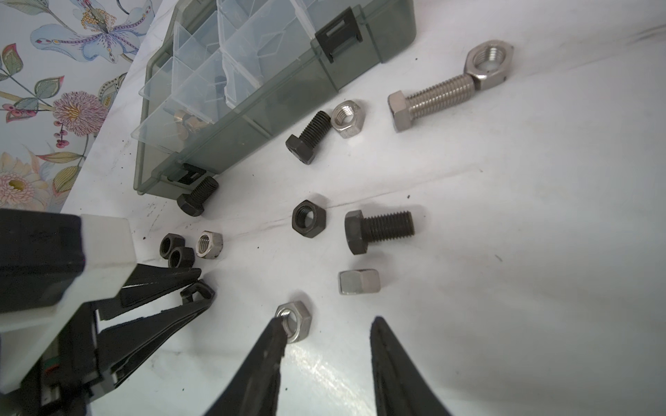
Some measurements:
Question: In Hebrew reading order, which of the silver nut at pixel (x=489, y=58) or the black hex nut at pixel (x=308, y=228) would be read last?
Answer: the black hex nut

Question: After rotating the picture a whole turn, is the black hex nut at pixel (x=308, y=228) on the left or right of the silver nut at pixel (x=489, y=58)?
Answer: left

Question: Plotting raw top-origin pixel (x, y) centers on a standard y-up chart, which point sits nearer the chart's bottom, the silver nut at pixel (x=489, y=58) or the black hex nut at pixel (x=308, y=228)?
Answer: the silver nut

